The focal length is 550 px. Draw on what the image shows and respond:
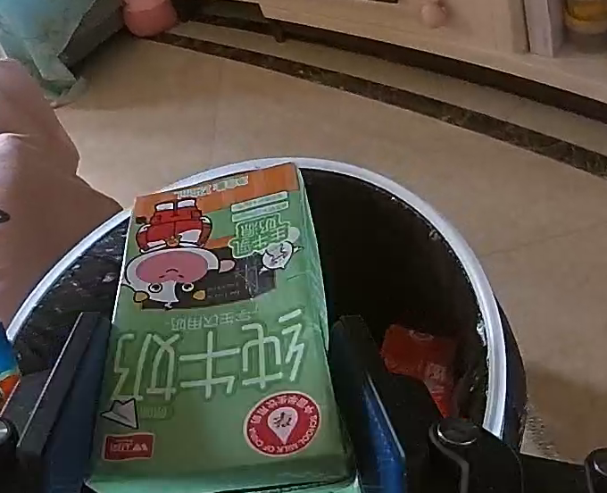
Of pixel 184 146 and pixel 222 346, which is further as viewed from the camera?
pixel 184 146

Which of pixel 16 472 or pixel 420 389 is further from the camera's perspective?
pixel 420 389

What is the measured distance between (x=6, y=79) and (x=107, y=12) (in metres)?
1.060

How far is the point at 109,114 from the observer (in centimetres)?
135.8

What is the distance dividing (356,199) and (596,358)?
555 millimetres

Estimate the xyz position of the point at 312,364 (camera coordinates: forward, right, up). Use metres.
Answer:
(0.093, 0.002, -0.020)

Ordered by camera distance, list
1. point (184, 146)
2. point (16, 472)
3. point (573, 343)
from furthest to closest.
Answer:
1. point (184, 146)
2. point (573, 343)
3. point (16, 472)

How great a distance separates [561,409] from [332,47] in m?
0.949

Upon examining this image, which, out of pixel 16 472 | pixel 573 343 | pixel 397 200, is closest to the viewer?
pixel 16 472

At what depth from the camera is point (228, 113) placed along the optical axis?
1201mm

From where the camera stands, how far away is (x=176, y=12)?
1.564m

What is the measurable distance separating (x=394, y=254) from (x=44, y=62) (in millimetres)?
1524

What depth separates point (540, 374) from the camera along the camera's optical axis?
628 millimetres

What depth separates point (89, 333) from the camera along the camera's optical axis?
10.0 cm

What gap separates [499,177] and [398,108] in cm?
27.6

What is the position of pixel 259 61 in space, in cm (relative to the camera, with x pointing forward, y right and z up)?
(130.0, -10.2, 45.3)

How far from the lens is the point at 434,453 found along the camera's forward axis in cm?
7.7

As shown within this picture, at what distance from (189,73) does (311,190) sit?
1262 millimetres

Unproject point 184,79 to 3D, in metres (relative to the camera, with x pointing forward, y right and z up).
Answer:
(1.360, -0.304, 0.430)

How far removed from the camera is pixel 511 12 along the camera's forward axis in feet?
2.622

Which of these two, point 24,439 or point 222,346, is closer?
point 24,439

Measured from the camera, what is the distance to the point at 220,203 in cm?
12.2

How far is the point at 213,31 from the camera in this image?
4.852ft
